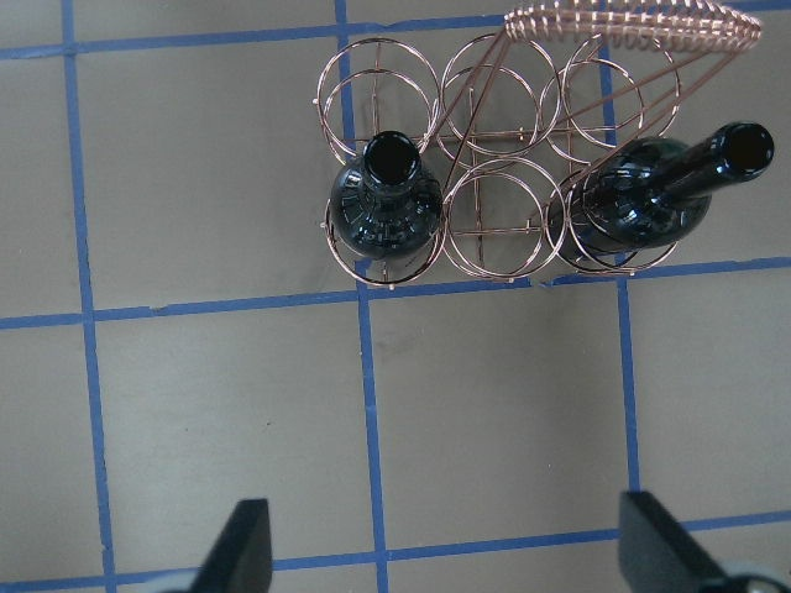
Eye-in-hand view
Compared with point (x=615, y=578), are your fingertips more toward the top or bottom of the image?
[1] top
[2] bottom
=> [1] top
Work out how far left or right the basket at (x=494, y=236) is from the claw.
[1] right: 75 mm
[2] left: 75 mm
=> [1] right: 75 mm
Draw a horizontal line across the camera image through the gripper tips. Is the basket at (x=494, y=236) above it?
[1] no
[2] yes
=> [2] yes
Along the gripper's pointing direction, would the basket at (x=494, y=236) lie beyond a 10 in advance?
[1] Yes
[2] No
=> [1] Yes
